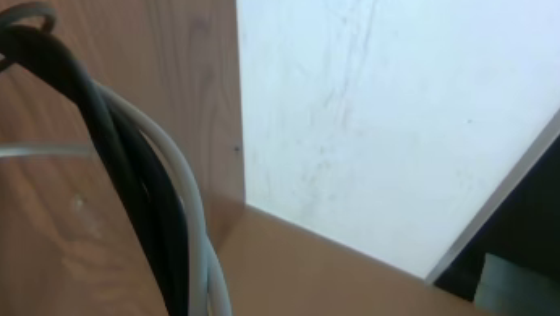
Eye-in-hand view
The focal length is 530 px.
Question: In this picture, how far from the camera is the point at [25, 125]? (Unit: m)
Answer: 0.341 meters

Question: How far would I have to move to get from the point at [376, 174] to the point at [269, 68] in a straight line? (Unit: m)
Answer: 0.224 meters

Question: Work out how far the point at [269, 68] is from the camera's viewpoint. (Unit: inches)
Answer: 27.5 inches

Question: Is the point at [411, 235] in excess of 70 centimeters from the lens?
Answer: yes

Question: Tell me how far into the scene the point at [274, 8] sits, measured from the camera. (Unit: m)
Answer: 0.610 meters

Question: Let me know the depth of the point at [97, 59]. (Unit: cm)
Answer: 39.4 centimeters

